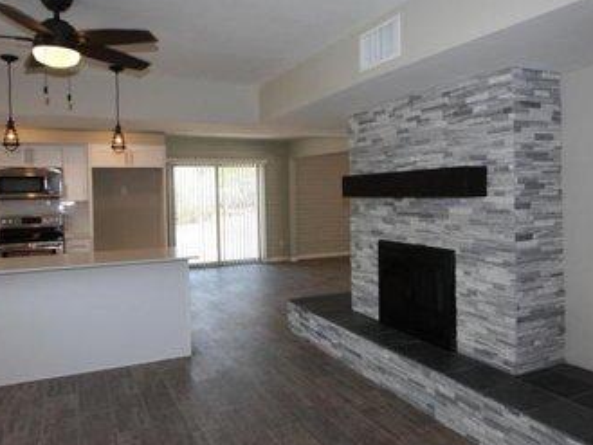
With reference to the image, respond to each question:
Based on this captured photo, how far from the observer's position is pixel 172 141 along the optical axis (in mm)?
8884

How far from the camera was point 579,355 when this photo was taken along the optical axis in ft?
10.8

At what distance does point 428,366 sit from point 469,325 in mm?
486

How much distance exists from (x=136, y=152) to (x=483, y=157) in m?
5.77

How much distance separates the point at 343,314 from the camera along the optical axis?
15.8 ft

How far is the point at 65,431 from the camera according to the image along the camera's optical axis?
3292 mm

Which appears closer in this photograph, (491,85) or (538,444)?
(538,444)

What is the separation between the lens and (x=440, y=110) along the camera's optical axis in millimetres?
3630

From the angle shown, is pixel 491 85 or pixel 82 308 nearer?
pixel 491 85

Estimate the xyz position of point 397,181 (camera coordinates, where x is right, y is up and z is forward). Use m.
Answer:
(0.87, 0.36, 3.96)

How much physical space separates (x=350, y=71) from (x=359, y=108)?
994 millimetres

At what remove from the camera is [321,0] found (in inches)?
118

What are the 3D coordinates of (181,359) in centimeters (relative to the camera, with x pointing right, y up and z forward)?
(-108, -129, 459)

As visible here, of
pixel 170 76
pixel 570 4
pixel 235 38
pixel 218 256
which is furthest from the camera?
pixel 218 256

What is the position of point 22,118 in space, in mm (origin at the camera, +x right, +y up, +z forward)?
(-2842, 1102, 4978)

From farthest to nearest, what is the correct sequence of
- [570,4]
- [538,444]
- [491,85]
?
[491,85], [538,444], [570,4]

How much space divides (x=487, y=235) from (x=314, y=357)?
2.05 metres

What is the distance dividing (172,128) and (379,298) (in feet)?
12.2

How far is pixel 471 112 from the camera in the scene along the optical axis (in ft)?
11.0

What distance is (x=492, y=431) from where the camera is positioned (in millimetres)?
2807

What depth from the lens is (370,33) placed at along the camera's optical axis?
131 inches

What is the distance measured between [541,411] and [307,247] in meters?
7.79

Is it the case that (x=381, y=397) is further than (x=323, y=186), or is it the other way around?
(x=323, y=186)
